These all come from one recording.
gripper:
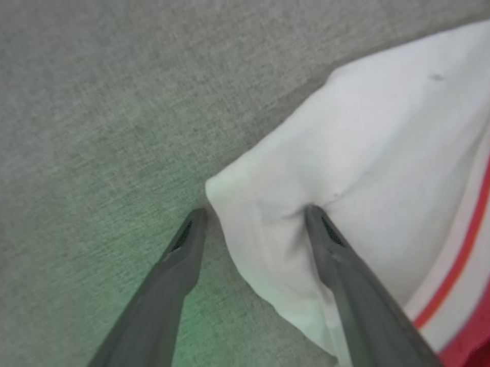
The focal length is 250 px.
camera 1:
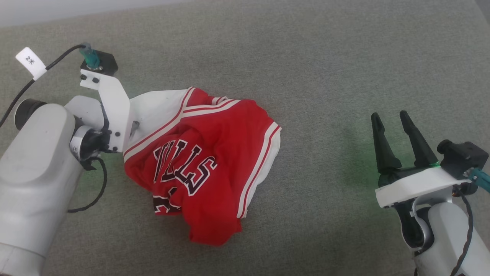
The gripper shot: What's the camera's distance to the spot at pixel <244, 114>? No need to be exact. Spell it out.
Ninety-eight millimetres
